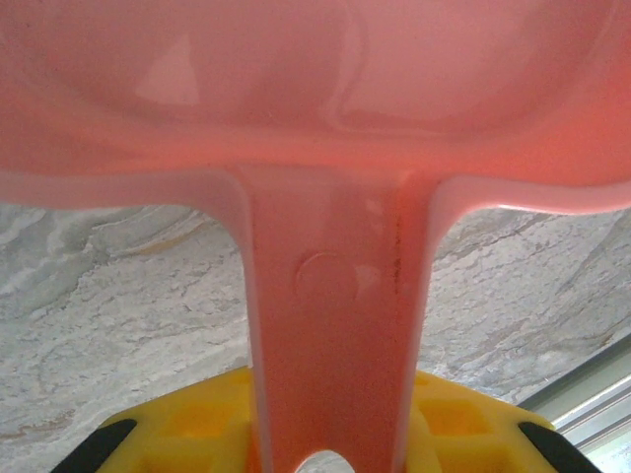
The spot at (131, 112) lies at roughly 3.2 inches from the camera.
Comparing how far the spot at (32, 259) and the spot at (372, 72) are from the camera, the farther is the spot at (32, 259).
The spot at (38, 271) is at a depth of 4.2 inches.
Of the two, the spot at (176, 225) and the spot at (22, 95), the one nearest the camera is the spot at (22, 95).
The real-world distance between the spot at (412, 122) and the spot at (176, 225) is approximately 2.7 inches.
In this image, the depth of the spot at (412, 122) is roughly 3.4 inches.
The distance from the spot at (38, 271) to the spot at (131, 112) is 2.3 inches.
